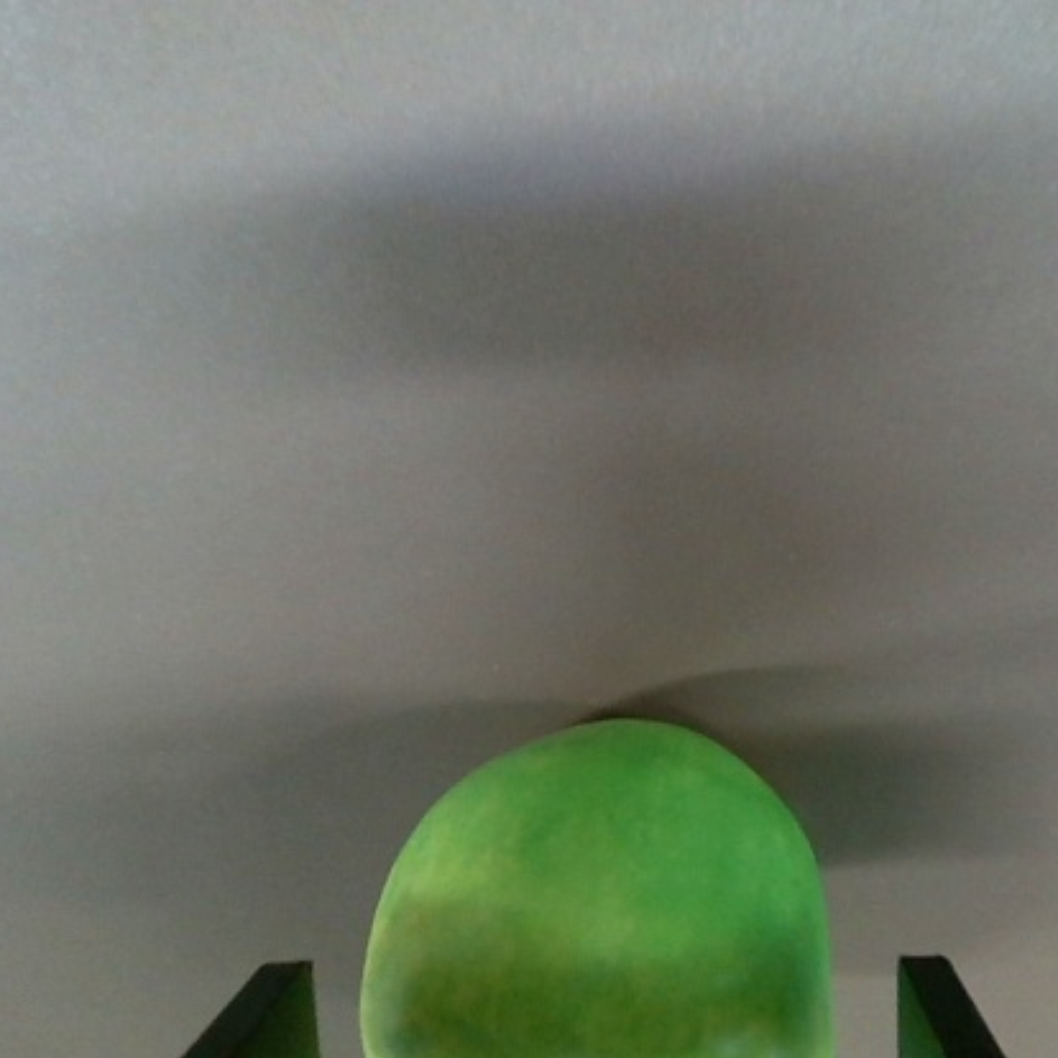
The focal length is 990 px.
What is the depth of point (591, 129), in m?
0.14
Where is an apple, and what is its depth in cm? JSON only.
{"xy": [596, 990], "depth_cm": 13.9}
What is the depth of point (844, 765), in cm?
19.4
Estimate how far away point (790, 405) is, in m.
0.16
